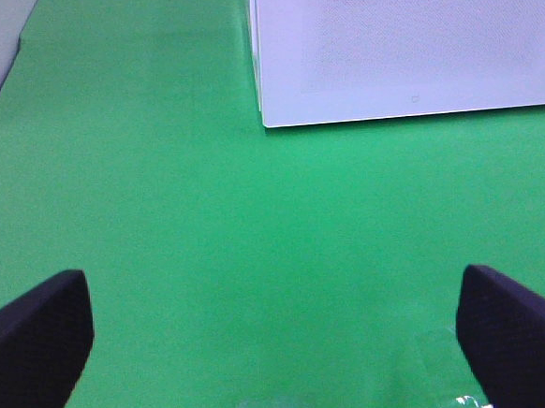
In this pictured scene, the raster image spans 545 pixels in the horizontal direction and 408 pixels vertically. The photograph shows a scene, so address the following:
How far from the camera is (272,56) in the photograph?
45.3cm

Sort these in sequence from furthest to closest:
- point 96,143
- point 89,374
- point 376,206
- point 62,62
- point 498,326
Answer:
point 62,62
point 96,143
point 376,206
point 89,374
point 498,326

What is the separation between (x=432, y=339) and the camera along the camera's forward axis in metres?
0.378

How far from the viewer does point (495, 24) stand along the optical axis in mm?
462

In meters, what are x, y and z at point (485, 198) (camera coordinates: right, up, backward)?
(0.215, 0.005, -0.467)

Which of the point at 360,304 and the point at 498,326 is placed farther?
the point at 360,304

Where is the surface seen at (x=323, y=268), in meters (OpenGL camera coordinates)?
(0.046, -0.058, -0.422)

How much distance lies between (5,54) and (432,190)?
0.605 m

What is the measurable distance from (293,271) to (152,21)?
1.622 ft

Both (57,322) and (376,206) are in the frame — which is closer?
(57,322)

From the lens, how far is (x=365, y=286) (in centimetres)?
40.9

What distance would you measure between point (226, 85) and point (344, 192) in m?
0.231

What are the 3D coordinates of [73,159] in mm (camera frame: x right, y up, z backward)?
(-224, 50, -525)

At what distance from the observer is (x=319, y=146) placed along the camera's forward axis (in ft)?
1.715

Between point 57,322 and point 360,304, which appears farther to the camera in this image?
point 360,304

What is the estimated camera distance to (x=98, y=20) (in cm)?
71.7

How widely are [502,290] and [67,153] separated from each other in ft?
1.706

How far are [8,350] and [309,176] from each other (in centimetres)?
42.1

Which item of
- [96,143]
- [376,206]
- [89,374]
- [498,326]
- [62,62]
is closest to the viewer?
[498,326]

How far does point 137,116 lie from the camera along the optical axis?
1.864ft

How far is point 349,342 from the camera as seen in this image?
1.242 ft

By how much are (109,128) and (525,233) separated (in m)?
0.465

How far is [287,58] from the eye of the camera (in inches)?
18.09
